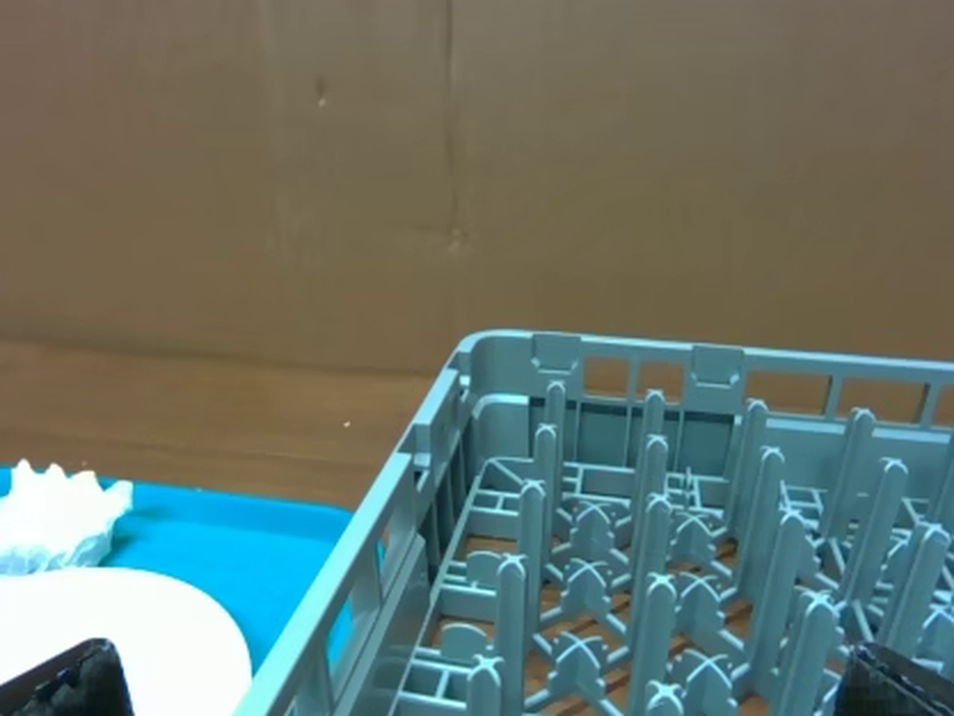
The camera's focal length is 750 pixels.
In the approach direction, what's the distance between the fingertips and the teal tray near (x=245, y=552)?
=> 10.6 in.
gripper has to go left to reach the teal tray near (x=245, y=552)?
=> Yes.
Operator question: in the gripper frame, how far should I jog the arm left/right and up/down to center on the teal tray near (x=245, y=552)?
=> Left by 5.2 in, down by 6.8 in.
